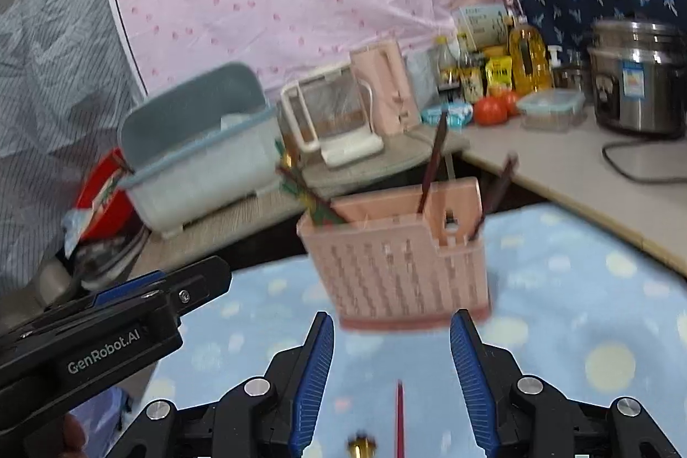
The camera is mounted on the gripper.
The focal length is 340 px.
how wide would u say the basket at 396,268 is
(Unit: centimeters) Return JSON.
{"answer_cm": 17.5}
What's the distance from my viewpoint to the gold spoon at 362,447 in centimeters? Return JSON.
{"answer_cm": 26.2}
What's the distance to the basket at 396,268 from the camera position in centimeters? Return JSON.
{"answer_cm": 34.1}
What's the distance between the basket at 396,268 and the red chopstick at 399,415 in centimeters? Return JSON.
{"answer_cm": 14.6}
